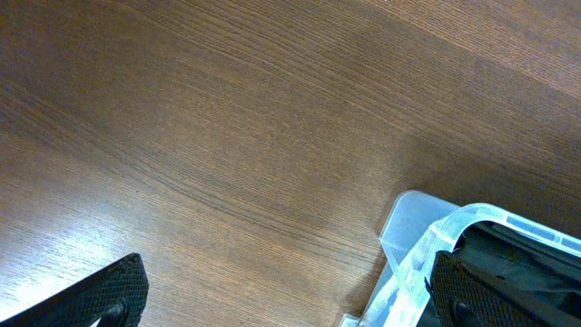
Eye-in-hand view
**Question:** Quick one: point 369,265 or point 509,215, which is farther out from the camera? Answer in a sentence.
**Answer:** That would be point 369,265.

**Question:** Distance of point 86,263 from camera < 8.4 inches? True or false?
**Answer:** false

**Question:** What distance is point 355,272 from the camera at? Roughly is fine. Answer in a sentence.
**Answer:** The camera is 14 inches from point 355,272.

**Question:** how about point 356,109, is it farther than 8 inches from the camera
True or false?
**Answer:** true

**Question:** What's the distance from my viewpoint to point 536,193? Roughly is fine. Tell me briefly.
**Answer:** Around 13 inches.

**Question:** Distance from camera to point 212,224: does it exceed 8 inches? True or false?
**Answer:** true

**Question:** Point 536,193 from point 86,263, distance? Roughly is fine. Tell me briefly.
**Answer:** roughly 21 inches

**Question:** how far point 212,224 from point 356,109
Roughly is fine. Answer in a sentence.
**Answer:** I get 8 inches.

